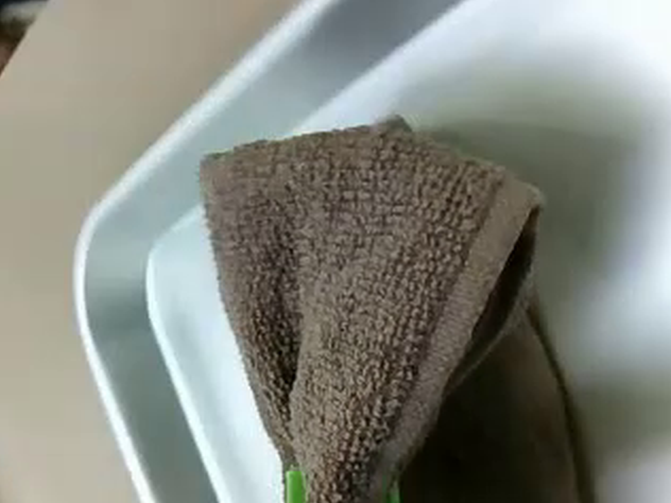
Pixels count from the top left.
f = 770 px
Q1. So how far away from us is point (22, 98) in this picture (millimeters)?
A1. around 336 millimeters

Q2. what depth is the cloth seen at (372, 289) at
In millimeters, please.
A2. around 122 millimeters

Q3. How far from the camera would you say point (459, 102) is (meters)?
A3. around 0.188 meters

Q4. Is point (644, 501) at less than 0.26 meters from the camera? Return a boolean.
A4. true

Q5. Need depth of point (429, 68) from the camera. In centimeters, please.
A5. around 19.1 centimeters

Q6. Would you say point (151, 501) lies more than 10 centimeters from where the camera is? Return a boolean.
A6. true

